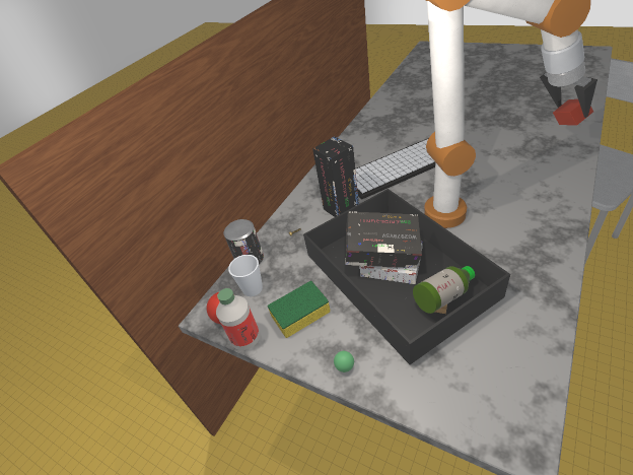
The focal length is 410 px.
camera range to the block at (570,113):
0.926m
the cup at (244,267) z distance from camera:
0.983m
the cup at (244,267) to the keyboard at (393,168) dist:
0.547m
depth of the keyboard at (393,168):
1.237m
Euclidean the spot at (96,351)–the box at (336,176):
1.753m
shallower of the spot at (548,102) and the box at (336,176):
the box at (336,176)
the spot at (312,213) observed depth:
1.165m
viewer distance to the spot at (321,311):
0.891m
